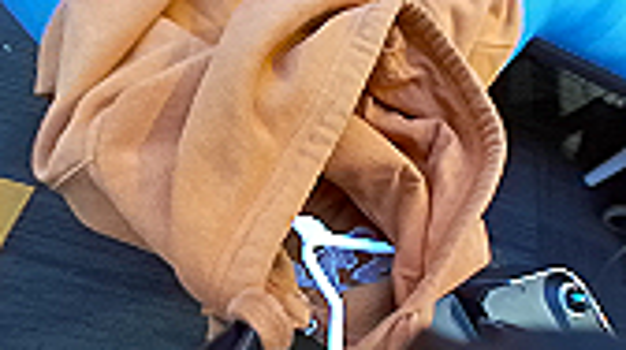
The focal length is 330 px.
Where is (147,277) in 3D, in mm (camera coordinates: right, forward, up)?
(-327, 675, -189)

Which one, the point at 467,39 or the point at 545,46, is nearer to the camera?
the point at 467,39

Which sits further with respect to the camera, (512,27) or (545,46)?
(545,46)

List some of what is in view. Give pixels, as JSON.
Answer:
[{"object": "garment", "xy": [244, 158]}, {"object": "hanger", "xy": [311, 236]}]

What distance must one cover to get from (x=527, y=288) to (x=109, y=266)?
2.584 ft

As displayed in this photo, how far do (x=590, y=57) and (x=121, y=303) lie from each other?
103.6 cm

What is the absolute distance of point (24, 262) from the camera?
62.3 centimetres

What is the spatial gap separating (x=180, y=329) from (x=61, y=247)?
0.282 meters

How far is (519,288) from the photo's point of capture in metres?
0.588

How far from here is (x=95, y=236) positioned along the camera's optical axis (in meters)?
0.670

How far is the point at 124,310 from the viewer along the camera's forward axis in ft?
2.120

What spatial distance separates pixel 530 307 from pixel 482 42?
1.491 feet

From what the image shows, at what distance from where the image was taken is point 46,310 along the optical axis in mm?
610

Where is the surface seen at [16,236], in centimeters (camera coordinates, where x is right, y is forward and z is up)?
(-55.5, 63.2, -10.0)

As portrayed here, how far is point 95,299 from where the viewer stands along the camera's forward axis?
2.092ft

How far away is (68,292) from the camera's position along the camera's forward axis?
628 millimetres

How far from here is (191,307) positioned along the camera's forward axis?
2.238 ft
